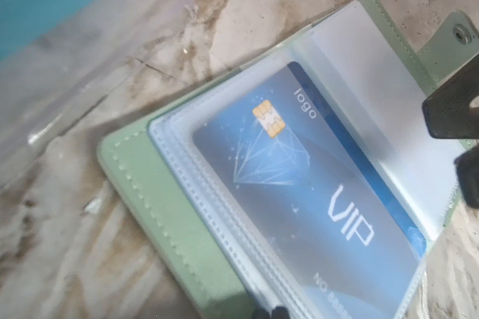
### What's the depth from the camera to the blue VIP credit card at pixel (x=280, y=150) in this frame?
Estimated at 11.0 centimeters.

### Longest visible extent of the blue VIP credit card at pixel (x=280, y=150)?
8.6 centimeters.

